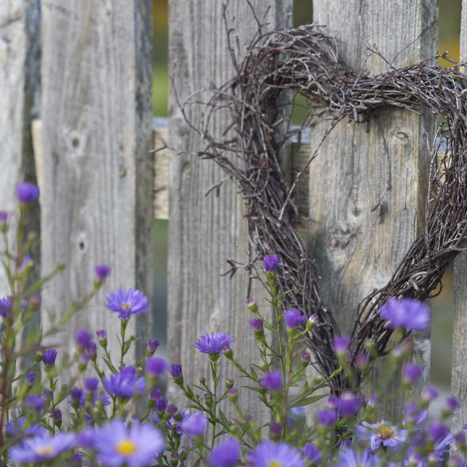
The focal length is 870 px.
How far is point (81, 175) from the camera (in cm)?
92.7
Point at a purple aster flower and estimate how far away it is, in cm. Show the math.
Location: (126, 444)
Endpoints: (91, 442), (163, 445)
Apparent span = sqrt((163 - 91)^2 + (445 - 442)^2) = 72 px
True span: about 3.8 cm
Distance from the camera = focal length * true span / apparent span = 870 * 3.8 / 72 = 45.9 cm
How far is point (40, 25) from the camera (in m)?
0.97
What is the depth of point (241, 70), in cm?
77.8
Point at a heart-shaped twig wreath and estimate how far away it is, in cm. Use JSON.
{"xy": [354, 104], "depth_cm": 71.9}
